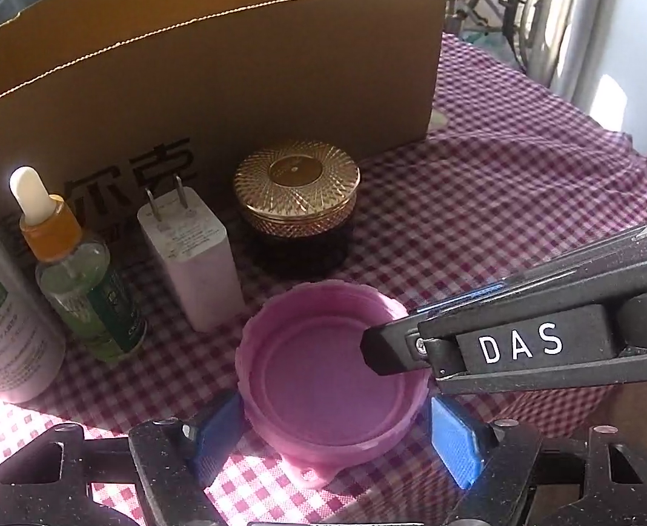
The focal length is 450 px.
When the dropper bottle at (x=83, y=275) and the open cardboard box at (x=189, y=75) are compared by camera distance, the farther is the open cardboard box.
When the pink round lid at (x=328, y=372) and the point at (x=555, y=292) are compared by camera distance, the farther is the pink round lid at (x=328, y=372).
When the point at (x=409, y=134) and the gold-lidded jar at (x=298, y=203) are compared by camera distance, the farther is the point at (x=409, y=134).
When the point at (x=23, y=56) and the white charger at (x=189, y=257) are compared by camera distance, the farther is the point at (x=23, y=56).
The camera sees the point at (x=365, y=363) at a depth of 0.14m.
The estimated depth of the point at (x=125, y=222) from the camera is 0.21m.
